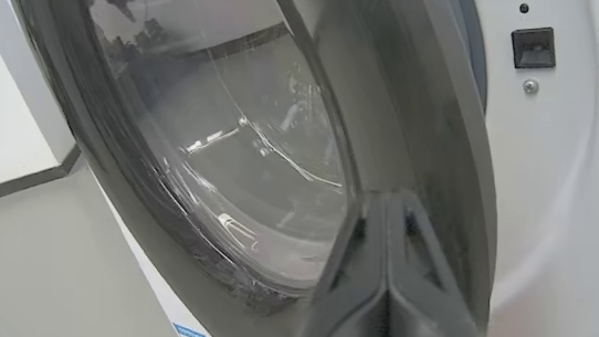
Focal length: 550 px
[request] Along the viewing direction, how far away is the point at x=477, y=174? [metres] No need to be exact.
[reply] The depth is 0.16 m.
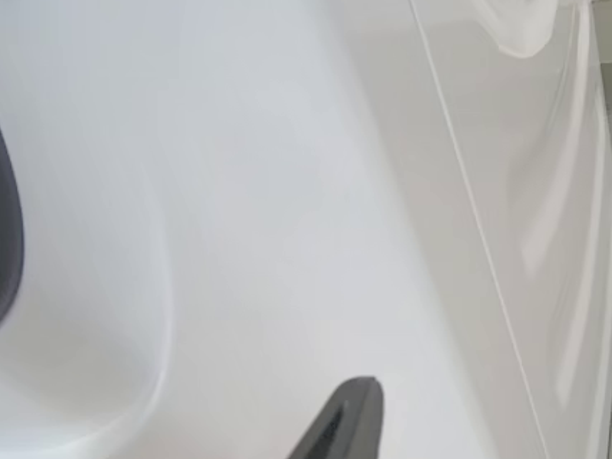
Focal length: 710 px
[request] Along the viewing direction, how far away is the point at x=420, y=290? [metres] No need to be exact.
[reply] The depth is 0.21 m.
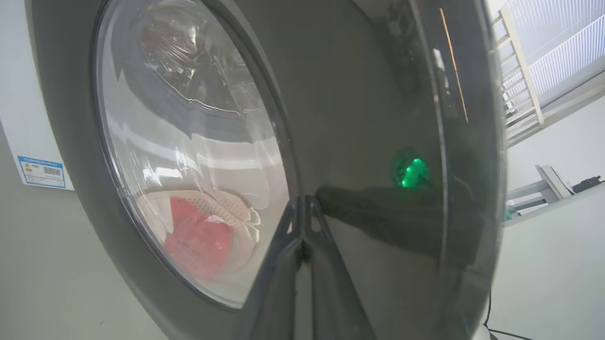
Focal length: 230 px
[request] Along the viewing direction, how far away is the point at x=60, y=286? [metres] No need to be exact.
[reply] The depth is 0.46 m.
